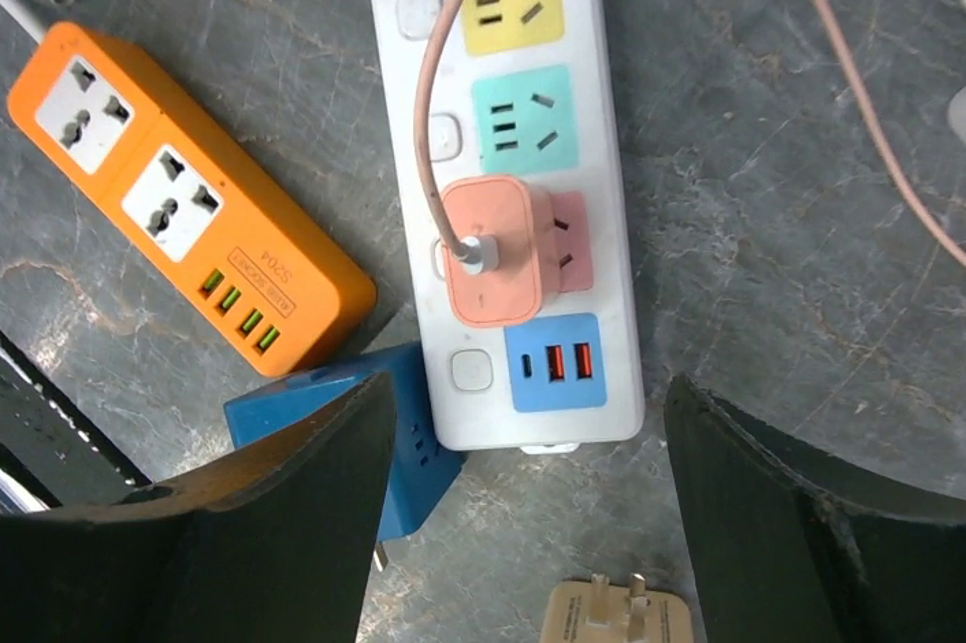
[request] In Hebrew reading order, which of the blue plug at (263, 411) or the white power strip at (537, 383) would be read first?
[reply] the white power strip
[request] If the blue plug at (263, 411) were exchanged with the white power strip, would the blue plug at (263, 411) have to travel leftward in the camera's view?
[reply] no
